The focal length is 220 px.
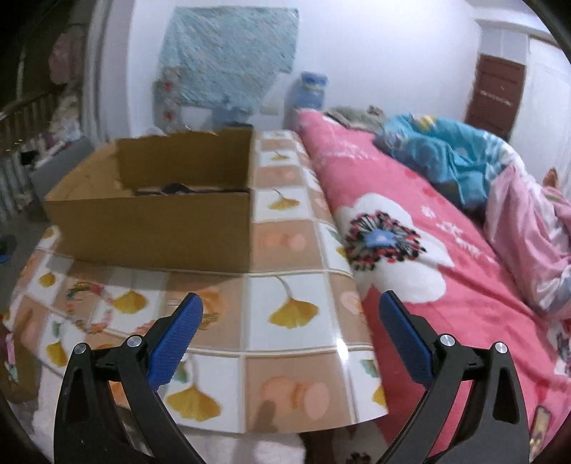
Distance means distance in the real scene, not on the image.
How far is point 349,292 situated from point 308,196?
196 mm

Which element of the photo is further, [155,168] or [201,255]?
[155,168]

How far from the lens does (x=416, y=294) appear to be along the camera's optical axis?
0.722 feet

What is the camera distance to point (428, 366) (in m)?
0.05

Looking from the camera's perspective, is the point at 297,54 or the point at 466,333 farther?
the point at 297,54

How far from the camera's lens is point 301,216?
0.34 metres

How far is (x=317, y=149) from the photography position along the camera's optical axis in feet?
1.90

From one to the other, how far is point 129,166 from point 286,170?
1.113ft

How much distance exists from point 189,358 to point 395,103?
99.93 inches

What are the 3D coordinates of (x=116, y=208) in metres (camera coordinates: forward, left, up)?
(0.184, 0.193, 0.029)

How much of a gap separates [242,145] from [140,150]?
21.0 cm

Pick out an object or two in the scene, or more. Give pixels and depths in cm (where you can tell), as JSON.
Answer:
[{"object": "box", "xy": [156, 211], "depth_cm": 19.4}, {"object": "pink floral cover", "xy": [428, 221], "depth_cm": 33.9}, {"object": "bracelet", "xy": [91, 306]}]

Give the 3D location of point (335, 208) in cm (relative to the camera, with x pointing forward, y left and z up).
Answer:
(38.9, -7.9, 4.7)

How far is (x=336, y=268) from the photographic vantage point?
267mm

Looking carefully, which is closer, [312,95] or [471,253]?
[471,253]

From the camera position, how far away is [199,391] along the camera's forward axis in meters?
0.15

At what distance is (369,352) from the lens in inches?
7.58

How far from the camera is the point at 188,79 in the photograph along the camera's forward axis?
5.058 ft
